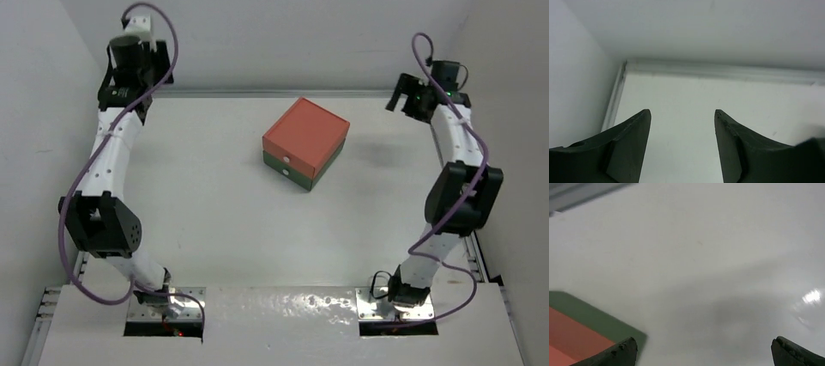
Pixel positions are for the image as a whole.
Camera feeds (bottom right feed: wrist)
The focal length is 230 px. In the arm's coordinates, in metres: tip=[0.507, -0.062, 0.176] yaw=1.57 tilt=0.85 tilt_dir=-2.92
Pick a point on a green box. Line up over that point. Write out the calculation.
Green box: at (589, 317)
Going straight down, the gripper lands at: (735, 319)
Error right in the image ≈ -0.252 m
Error up in the image ≈ 0.000 m
Image right, in the arm's axes = (cos(yaw), sin(yaw)) = (cos(1.57), sin(1.57)) = (0.001, 1.000)
Image up, in the arm's axes = (-sin(yaw), cos(yaw)) = (-1.000, 0.001)
Move = error right * image right + error up * image up = -0.252 * (0.001, 1.000) + 0.000 * (-1.000, 0.001) = (0.000, -0.252) m
Goal = tip + move = (0.507, -0.062) + (0.000, -0.252) = (0.507, -0.314) m
Length of the move = sqrt(0.000^2 + (-0.252)^2) = 0.252 m
Lined up already (within 0.02 m)? 0.252 >= 0.02, so no
